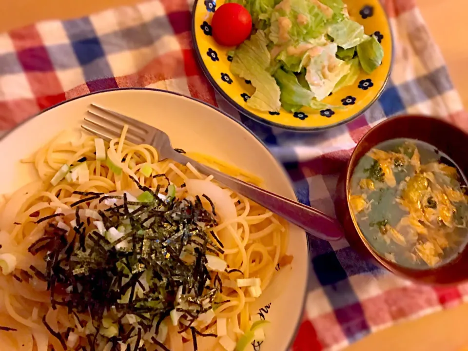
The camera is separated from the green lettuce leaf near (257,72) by 18.8 in.
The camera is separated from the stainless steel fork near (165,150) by 16.7 in.
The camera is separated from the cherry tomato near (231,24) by 18.6 in.
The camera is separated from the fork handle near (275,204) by 16.2 in.
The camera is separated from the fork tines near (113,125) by 16.5 in.
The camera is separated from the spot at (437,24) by 21.5 in.
